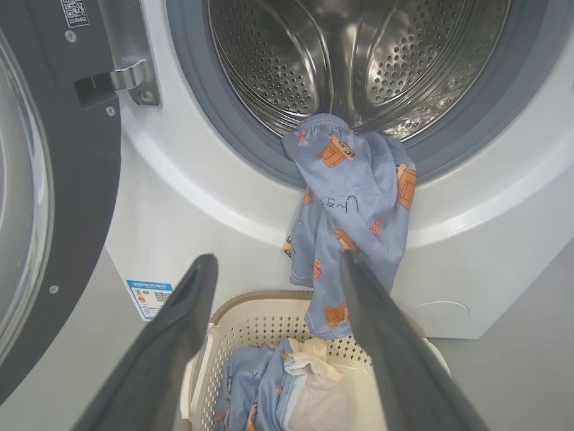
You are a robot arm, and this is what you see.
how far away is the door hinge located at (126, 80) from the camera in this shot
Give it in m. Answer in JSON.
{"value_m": 0.235}
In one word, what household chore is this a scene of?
Laundry
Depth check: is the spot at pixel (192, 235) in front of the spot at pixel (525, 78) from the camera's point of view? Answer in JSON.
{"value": false}
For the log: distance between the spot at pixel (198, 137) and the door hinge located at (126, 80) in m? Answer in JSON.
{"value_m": 0.081}
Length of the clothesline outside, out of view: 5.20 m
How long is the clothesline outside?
5.20 m
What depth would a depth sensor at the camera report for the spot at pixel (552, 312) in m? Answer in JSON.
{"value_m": 0.582}
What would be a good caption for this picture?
Patterned clothing hanging from an open washer
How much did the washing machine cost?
The photo can't show what the machine cost.
